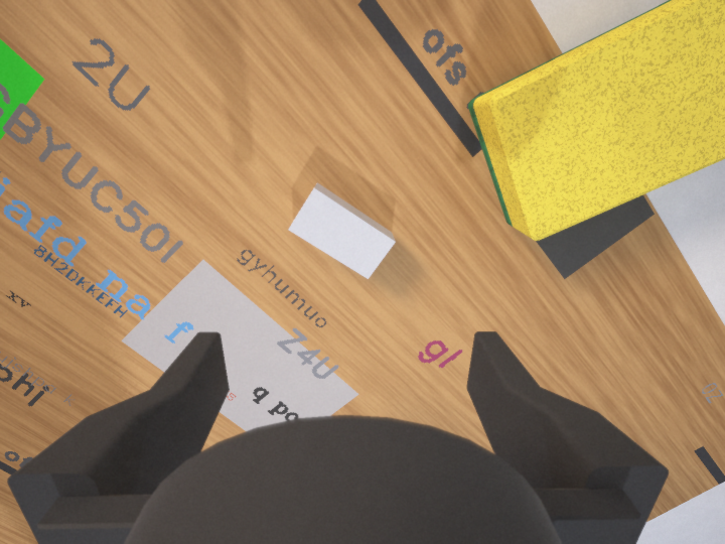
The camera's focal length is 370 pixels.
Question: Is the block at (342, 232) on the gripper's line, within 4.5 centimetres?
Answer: yes

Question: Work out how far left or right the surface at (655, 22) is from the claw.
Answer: From here, 10.2 centimetres to the right.

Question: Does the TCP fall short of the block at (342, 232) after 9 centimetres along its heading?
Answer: no

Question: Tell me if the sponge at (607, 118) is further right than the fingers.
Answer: yes

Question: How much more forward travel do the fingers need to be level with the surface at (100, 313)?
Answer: Close to 6.6 centimetres.

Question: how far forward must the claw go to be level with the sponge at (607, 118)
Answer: Estimated 4.1 centimetres.

